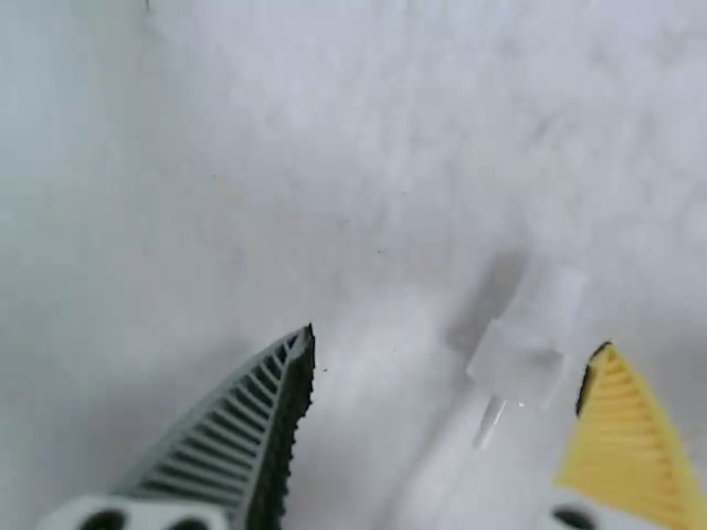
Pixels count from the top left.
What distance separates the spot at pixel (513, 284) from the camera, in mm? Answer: 143 mm
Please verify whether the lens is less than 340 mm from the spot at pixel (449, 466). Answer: yes
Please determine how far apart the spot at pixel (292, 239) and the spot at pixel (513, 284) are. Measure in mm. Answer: 66 mm
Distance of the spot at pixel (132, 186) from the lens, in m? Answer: 0.154 m
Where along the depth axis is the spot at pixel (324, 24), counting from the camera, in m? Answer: 0.145 m
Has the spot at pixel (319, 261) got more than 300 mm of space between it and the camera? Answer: no
